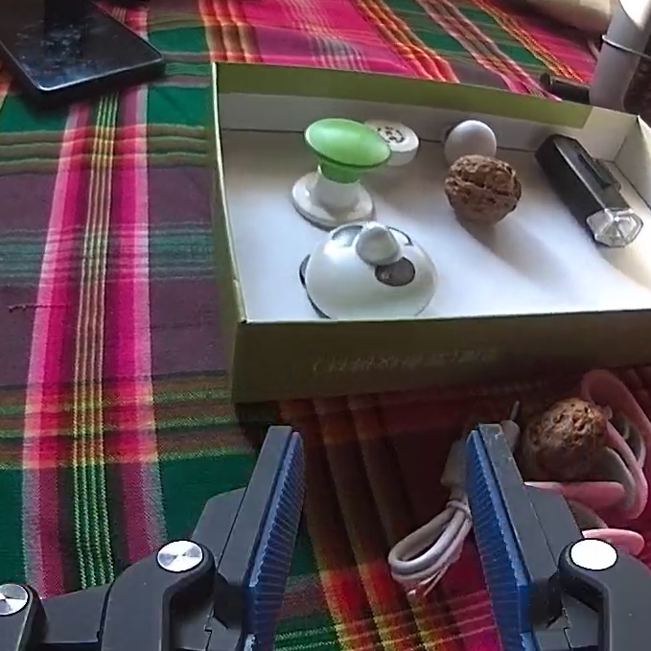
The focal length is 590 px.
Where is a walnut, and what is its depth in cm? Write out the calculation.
Pixel: (481, 188)
Endpoints: (444, 189), (521, 189)
Apparent span = 521 - 444 = 77 px
True span ≈ 3.3 cm
Depth = focal length · true span / apparent span = 590 · 3.3 / 77 = 25.3 cm
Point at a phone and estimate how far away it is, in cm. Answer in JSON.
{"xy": [56, 40], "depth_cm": 26.9}
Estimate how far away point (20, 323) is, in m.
0.16
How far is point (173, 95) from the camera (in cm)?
26.8
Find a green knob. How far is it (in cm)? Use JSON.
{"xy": [348, 149], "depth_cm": 21.3}
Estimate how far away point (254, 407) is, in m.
0.17
